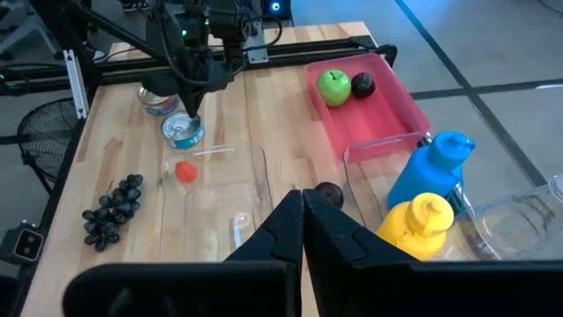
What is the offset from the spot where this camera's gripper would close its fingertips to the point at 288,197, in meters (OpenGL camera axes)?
(-0.008, 0.005, 0.012)

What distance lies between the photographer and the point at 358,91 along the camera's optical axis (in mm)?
667

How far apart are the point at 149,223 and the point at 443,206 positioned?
463 millimetres

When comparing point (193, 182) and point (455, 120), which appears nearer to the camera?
point (193, 182)

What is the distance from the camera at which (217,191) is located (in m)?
0.550

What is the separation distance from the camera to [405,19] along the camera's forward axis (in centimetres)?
255.4

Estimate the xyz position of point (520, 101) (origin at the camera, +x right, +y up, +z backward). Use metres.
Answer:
(1.627, 0.368, -1.917)

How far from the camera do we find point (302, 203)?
9.1 centimetres

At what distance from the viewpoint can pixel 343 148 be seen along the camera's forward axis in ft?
1.817

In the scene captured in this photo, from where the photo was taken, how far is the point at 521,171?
1589mm

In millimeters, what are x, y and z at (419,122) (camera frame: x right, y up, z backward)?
(285, 68, -584)

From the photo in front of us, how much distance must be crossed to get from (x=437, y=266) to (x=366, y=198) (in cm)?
52.8

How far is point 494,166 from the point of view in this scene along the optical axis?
1.610 meters

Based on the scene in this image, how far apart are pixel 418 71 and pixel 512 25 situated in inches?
47.10

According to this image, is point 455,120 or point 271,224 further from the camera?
point 455,120

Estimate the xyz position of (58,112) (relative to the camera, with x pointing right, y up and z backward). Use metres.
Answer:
(-0.840, 0.166, -1.075)

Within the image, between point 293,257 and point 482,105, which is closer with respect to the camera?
point 293,257

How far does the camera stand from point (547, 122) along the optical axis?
1.801 metres

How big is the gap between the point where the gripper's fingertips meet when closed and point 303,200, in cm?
1.6

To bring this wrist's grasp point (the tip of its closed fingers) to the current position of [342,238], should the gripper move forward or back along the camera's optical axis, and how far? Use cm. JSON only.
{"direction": "back", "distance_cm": 4.1}

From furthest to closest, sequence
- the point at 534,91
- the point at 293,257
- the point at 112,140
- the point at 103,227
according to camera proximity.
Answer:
the point at 534,91
the point at 112,140
the point at 103,227
the point at 293,257

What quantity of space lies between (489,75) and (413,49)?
22.46 inches

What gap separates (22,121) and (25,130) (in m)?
0.042

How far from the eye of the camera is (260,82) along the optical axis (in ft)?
2.418

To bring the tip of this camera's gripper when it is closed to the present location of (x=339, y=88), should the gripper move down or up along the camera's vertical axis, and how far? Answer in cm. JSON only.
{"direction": "up", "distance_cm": 16.6}

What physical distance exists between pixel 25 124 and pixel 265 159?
1066 mm

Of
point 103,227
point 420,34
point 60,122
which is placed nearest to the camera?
point 103,227
